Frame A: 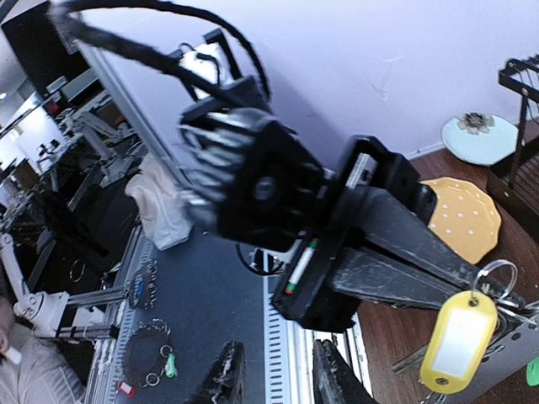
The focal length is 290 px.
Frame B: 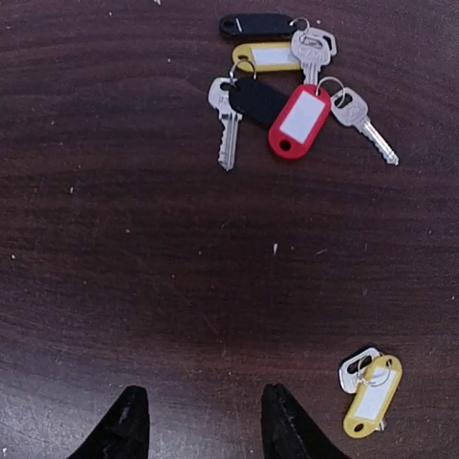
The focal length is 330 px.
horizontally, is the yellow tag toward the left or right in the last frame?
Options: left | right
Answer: right
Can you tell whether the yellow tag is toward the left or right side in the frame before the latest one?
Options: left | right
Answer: right
